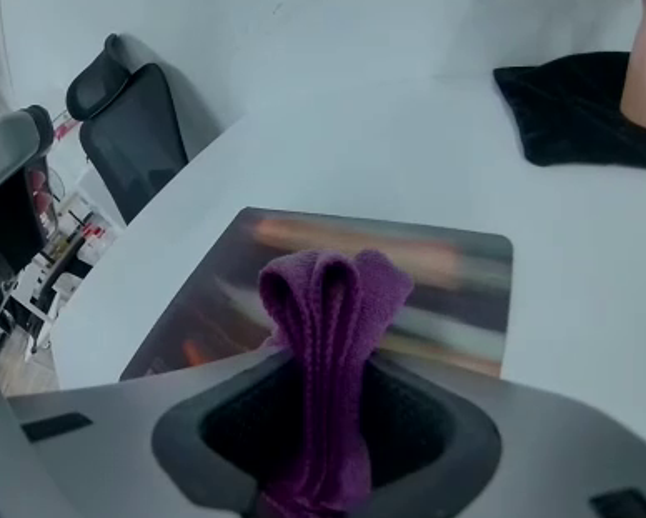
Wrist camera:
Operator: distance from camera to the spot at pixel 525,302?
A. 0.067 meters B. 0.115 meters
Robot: B.
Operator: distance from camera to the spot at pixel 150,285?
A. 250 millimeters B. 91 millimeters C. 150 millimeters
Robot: A.
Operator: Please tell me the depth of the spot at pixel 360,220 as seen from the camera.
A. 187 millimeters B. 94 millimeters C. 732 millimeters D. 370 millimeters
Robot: A.
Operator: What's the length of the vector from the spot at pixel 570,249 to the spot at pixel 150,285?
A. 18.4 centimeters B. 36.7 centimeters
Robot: B.
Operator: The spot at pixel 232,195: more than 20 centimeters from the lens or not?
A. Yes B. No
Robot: A.
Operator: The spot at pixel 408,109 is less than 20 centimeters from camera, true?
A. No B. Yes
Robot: A.
